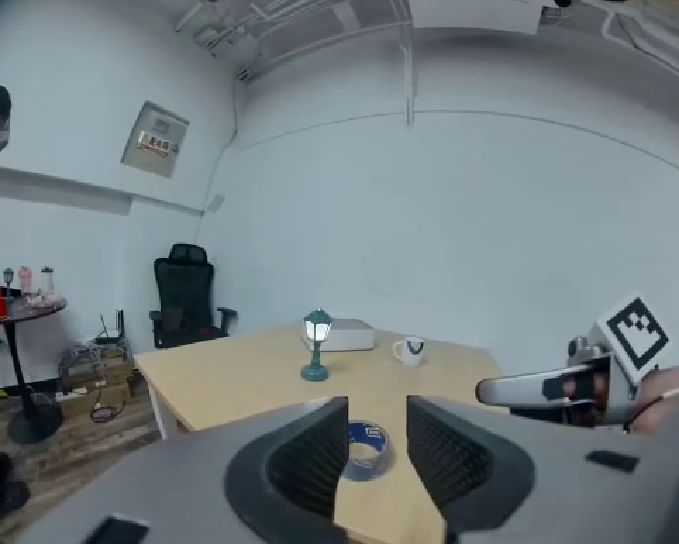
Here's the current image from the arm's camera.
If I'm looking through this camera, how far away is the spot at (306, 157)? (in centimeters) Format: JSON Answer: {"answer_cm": 151}
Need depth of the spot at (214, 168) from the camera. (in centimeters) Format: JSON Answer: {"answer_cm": 194}
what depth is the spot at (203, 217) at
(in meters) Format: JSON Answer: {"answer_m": 1.93}
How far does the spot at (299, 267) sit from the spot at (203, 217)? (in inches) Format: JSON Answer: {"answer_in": 50}
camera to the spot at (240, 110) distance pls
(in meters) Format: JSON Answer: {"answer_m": 2.00}
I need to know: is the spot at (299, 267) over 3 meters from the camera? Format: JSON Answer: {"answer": false}
